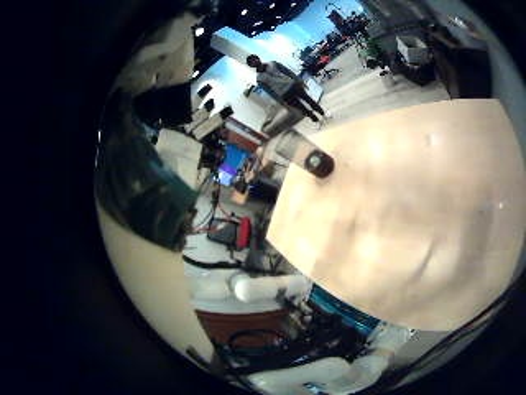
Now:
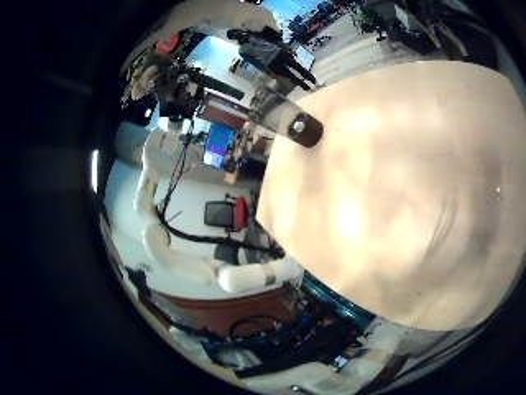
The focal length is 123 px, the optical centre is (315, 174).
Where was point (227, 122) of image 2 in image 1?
[241, 145]
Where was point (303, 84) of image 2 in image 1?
[312, 116]
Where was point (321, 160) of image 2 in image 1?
[331, 190]
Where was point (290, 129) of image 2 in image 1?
[306, 162]
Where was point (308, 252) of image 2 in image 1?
[317, 271]
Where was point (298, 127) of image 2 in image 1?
[314, 161]
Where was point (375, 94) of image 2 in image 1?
[379, 136]
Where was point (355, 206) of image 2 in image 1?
[362, 230]
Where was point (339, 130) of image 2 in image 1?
[348, 165]
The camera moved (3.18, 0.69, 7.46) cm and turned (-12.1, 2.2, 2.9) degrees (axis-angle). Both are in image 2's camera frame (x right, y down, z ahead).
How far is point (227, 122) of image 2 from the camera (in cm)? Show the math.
Same point in image 1: (241, 145)
Lens distortion: too large to triangulate
Depth ≈ 290.1 cm
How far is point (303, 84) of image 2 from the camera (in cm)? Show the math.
Same point in image 1: (312, 116)
Lens distortion: too large to triangulate
Depth ≈ 178.9 cm
